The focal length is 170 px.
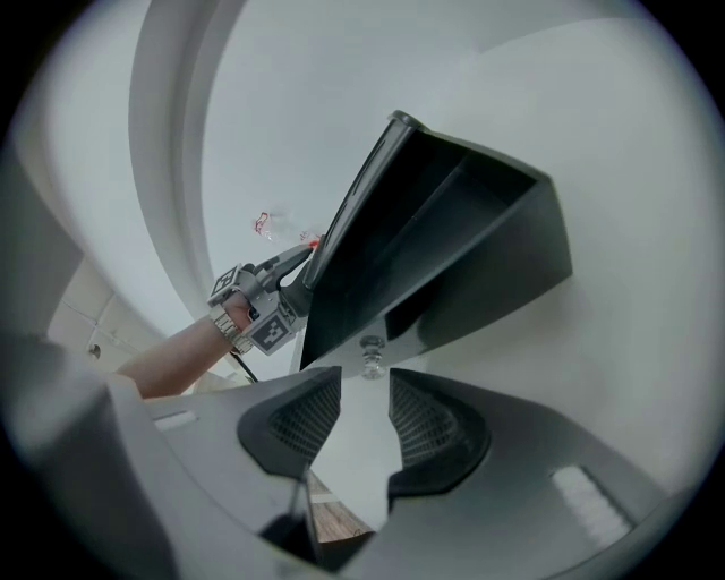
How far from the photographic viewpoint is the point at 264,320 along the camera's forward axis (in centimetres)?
20.0

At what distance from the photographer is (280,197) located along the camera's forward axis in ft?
1.507

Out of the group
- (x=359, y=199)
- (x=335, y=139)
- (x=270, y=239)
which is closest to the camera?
(x=359, y=199)

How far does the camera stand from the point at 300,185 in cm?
43.6

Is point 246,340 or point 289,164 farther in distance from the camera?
point 289,164

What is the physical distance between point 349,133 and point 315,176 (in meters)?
0.147

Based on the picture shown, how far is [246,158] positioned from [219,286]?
39.5 centimetres

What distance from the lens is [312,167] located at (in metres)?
0.397

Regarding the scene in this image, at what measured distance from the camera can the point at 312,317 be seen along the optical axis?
0.233 meters

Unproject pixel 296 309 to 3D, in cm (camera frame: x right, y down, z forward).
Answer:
(-11.1, 3.7, 26.7)

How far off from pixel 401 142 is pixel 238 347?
11.81 inches

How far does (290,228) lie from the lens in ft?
1.779

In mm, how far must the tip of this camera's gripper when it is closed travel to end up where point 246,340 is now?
188

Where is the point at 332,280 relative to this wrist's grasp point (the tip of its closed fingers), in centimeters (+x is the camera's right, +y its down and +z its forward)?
(-4.2, -6.4, 15.7)

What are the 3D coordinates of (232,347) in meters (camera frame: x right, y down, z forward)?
(-0.182, 0.083, 0.196)

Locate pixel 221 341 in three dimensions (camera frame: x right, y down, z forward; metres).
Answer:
(-0.187, 0.072, 0.181)

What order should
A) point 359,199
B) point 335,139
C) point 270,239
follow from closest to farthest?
point 359,199 → point 335,139 → point 270,239

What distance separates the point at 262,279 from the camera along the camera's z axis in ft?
0.789

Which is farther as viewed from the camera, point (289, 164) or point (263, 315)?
point (289, 164)

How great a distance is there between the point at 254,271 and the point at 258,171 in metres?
0.360

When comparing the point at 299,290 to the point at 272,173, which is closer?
the point at 299,290

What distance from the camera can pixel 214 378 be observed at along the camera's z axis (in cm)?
206.7

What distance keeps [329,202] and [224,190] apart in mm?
353

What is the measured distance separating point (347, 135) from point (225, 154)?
35.4 cm

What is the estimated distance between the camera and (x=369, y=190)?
5.69 inches
